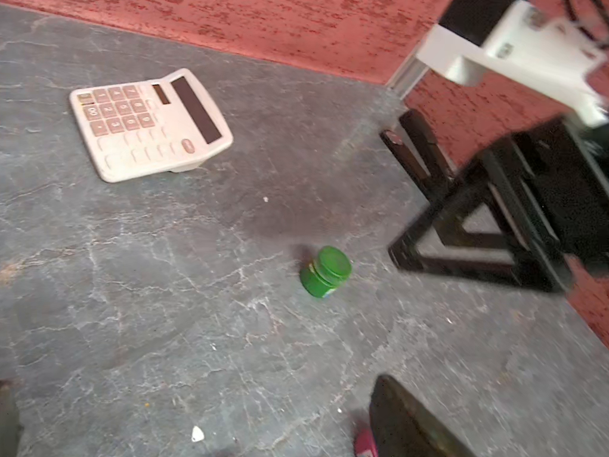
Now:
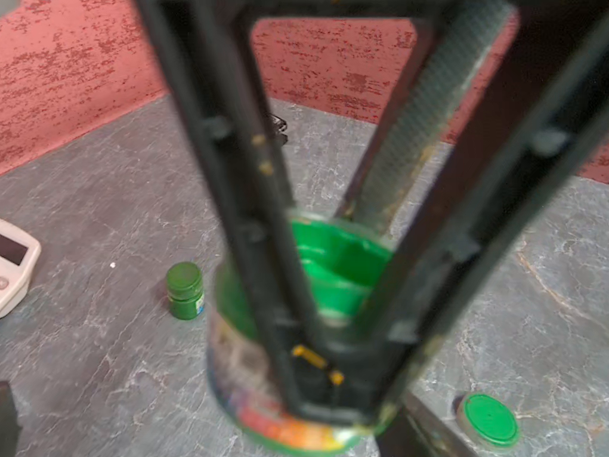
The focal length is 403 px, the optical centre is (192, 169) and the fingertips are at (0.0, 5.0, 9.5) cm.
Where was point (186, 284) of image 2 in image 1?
[334, 270]
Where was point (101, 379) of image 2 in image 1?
[231, 284]
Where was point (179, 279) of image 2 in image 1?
[330, 261]
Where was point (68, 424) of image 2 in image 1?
[198, 297]
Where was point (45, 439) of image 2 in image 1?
[178, 294]
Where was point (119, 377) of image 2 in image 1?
[245, 294]
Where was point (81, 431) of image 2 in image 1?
[205, 311]
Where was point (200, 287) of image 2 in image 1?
[342, 281]
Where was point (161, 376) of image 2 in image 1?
[276, 321]
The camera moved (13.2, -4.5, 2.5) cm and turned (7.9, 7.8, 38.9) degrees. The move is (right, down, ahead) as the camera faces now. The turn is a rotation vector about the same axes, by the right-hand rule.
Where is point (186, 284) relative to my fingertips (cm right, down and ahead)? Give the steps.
Match in image 1: (334, 270)
Lens distortion: small
Without the rotation = (334, 270) rotated by (-7.9, -7.8, -38.9) degrees = (330, 227)
Shift in x = 330 - 186 = 144 px
Pixels from centre = 330 - 192 = 138 px
Depth = (focal length * move right - pixels from centre * move ahead) / shift = (403 * 13.2 - 138 * 2.5) / 144 = (5319.6 - 345) / 144 = 4974.6 / 144 = 34.5 cm
Right of the camera: about -0.5 cm
Down from the camera: about 9.3 cm
From the fingertips = (right, down, depth) - fingertips = (-0.5, 9.3, 34.5) - (0.0, 5.0, 9.5) = (-0.5, 4.3, 25.0) cm
Between the fingers? no
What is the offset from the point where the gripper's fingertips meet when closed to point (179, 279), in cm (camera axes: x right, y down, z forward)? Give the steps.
Match in image 1: (330, 261)
Lens distortion: small
Without the rotation = (330, 261) rotated by (-7.9, -7.8, -38.9) degrees = (321, 223)
Shift in x = 321 - 179 = 142 px
Pixels from centre = 321 - 192 = 129 px
Depth = (focal length * move right - pixels from centre * move ahead) / shift = (403 * 13.2 - 129 * 2.5) / 142 = (5319.6 - 322.5) / 142 = 4997.1 / 142 = 35.2 cm
Right of the camera: about -1.1 cm
Down from the camera: about 9.0 cm
From the fingertips = (right, down, depth) - fingertips = (-1.1, 9.0, 35.2) - (0.0, 5.0, 9.5) = (-1.1, 4.0, 25.7) cm
Between the fingers? no
